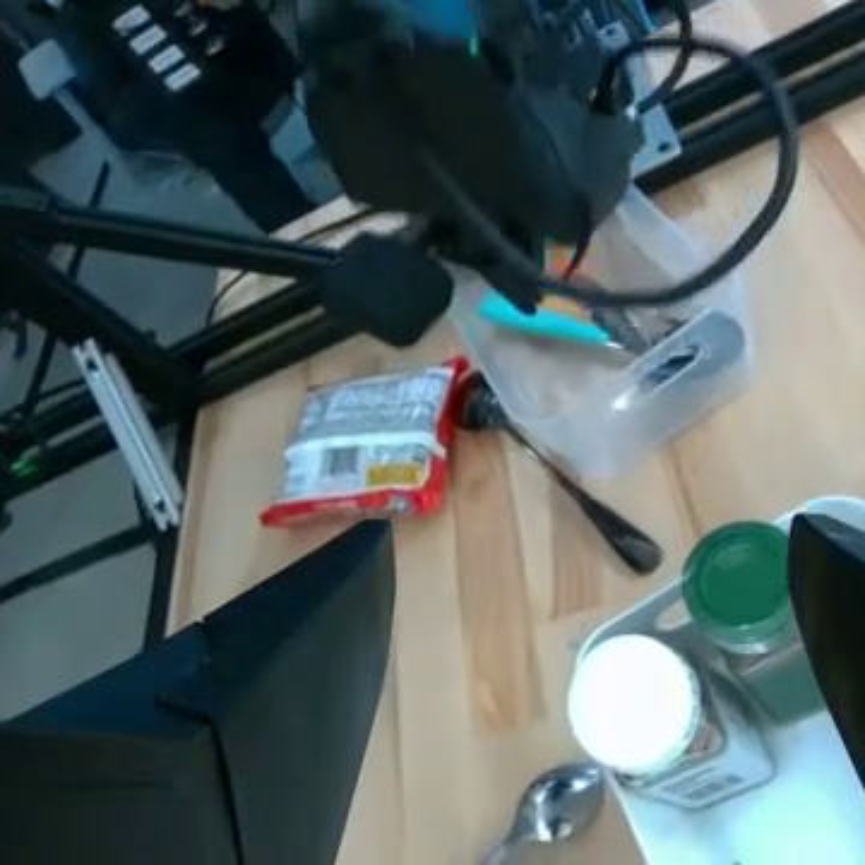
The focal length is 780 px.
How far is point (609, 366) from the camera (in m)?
0.491
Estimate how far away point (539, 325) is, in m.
0.514
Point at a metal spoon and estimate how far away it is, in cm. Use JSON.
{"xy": [563, 796], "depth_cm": 36.1}
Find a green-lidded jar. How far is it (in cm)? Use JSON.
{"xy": [738, 561], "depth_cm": 27.3}
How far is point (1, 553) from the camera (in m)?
2.233
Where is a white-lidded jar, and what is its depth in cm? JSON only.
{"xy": [664, 729], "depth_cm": 25.5}
